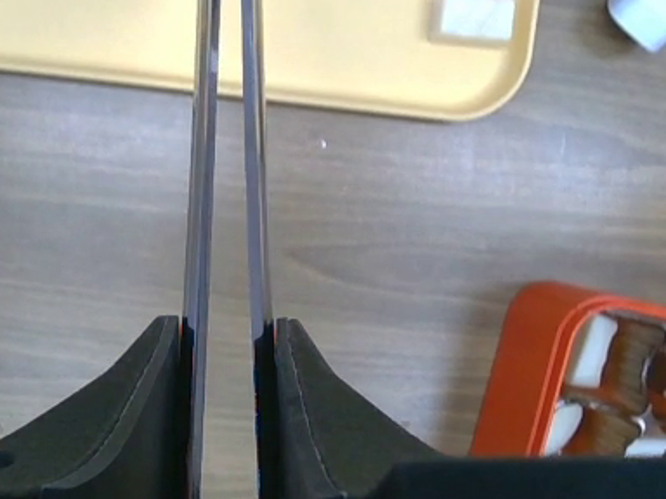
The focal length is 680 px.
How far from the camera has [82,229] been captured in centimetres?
31.2

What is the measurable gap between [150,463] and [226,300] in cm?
22.9

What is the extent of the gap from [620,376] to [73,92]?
289 mm

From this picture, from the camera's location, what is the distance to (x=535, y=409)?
11.88 inches

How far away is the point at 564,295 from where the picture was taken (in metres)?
0.320

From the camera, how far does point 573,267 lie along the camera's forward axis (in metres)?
0.352

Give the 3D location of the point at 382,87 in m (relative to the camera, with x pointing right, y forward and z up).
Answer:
(0.023, 0.325, 0.077)

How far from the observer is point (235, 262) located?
12.79 inches

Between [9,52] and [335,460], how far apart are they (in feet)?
0.952

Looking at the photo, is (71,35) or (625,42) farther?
(625,42)

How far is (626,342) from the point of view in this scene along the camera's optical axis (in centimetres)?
33.2

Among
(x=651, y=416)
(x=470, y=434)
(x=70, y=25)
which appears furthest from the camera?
(x=470, y=434)

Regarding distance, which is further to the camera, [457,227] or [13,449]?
[457,227]

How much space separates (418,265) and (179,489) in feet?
0.742

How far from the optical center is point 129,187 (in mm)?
314

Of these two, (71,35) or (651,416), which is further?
(651,416)

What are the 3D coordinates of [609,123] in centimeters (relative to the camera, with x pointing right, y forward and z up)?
(13.4, 34.6, 6.1)

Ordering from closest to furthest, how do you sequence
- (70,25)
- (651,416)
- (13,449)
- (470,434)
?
1. (13,449)
2. (70,25)
3. (651,416)
4. (470,434)

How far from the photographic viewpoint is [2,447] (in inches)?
2.98

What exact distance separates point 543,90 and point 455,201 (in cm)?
6.8

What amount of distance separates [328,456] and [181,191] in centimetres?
25.7

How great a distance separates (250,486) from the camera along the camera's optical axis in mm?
338

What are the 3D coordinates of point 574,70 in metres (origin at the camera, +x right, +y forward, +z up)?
(0.116, 0.341, 0.087)
